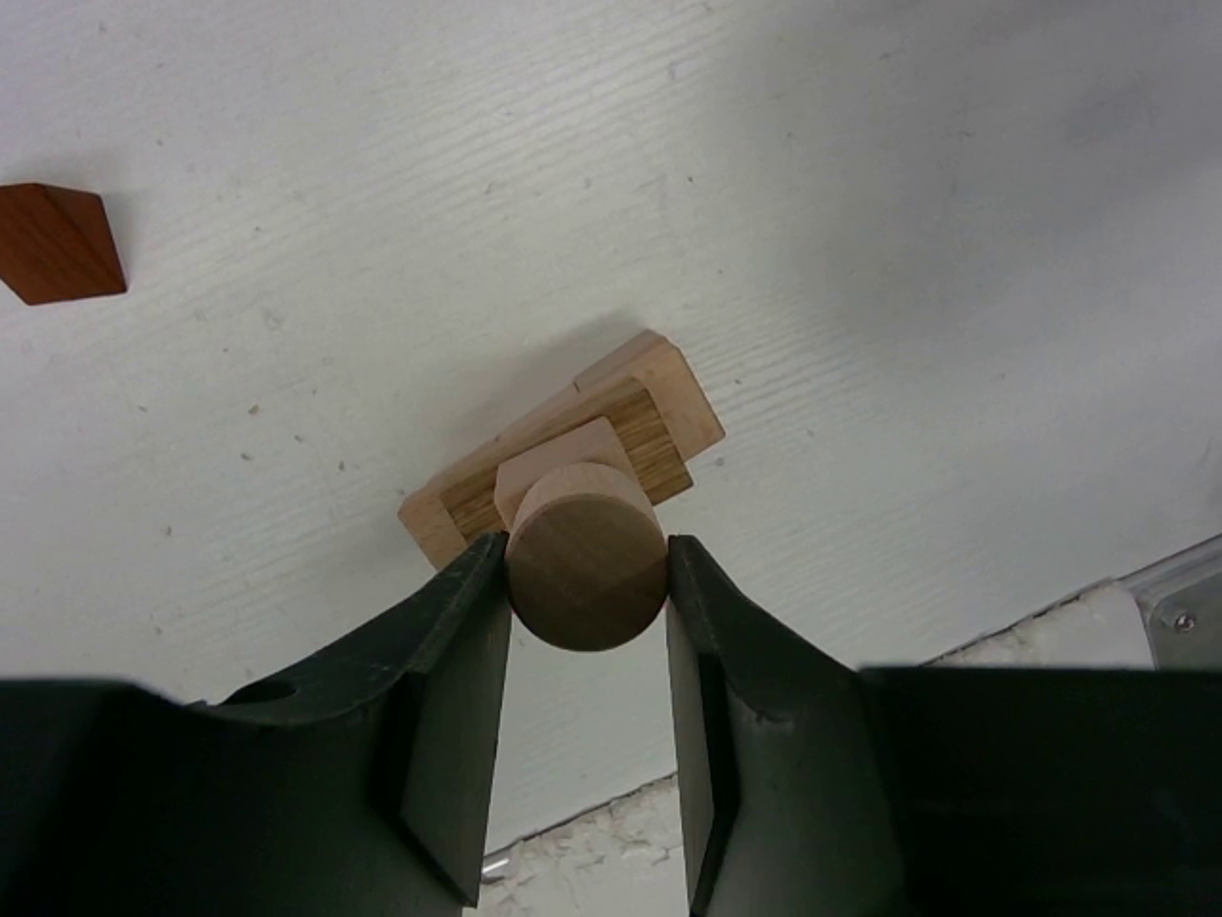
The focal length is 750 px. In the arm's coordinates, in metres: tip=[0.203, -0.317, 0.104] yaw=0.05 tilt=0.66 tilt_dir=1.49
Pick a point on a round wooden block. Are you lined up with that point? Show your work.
Round wooden block: at (585, 583)
Going straight down, the gripper lands at: (582, 587)
Error right in the image ~ -0.001 m
Error up in the image ~ 0.006 m
Image right, in the arm's axes = (cos(yaw), sin(yaw)) = (cos(0.05), sin(0.05)) = (0.999, 0.050)
Image up, in the arm's axes = (-sin(yaw), cos(yaw)) = (-0.050, 0.999)
Move = error right * image right + error up * image up = -0.001 * (0.999, 0.050) + 0.006 * (-0.050, 0.999) = (-0.001, 0.006) m
Goal = tip + move = (0.203, -0.317) + (-0.001, 0.006) = (0.202, -0.311) m
Distance to move = sqrt((-0.001)**2 + 0.006**2) = 0.006 m
Lined up (within 0.02 m)? 0.006 < 0.02, so yes
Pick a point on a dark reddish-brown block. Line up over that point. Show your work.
Dark reddish-brown block: at (58, 243)
Going straight down, the gripper lands at: (582, 587)
Error right in the image ~ -0.140 m
Error up in the image ~ 0.073 m
Image right, in the arm's axes = (cos(yaw), sin(yaw)) = (cos(0.05), sin(0.05)) = (0.999, 0.050)
Image up, in the arm's axes = (-sin(yaw), cos(yaw)) = (-0.050, 0.999)
Move = error right * image right + error up * image up = -0.140 * (0.999, 0.050) + 0.073 * (-0.050, 0.999) = (-0.144, 0.066) m
Goal = tip + move = (0.203, -0.317) + (-0.144, 0.066) = (0.059, -0.251) m
Distance to move = sqrt((-0.144)**2 + 0.066**2) = 0.158 m
Lined up before the move (within 0.02 m)? 0.158 >= 0.02, so no
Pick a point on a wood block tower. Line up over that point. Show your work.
Wood block tower: at (640, 411)
Going straight down, the gripper lands at: (582, 587)
Error right in the image ~ 0.017 m
Error up in the image ~ 0.029 m
Image right, in the arm's axes = (cos(yaw), sin(yaw)) = (cos(0.05), sin(0.05)) = (0.999, 0.050)
Image up, in the arm's axes = (-sin(yaw), cos(yaw)) = (-0.050, 0.999)
Move = error right * image right + error up * image up = 0.017 * (0.999, 0.050) + 0.029 * (-0.050, 0.999) = (0.016, 0.030) m
Goal = tip + move = (0.203, -0.317) + (0.016, 0.030) = (0.219, -0.287) m
Distance to move = sqrt(0.016**2 + 0.030**2) = 0.034 m
Lined up before the move (within 0.02 m)? 0.034 >= 0.02, so no
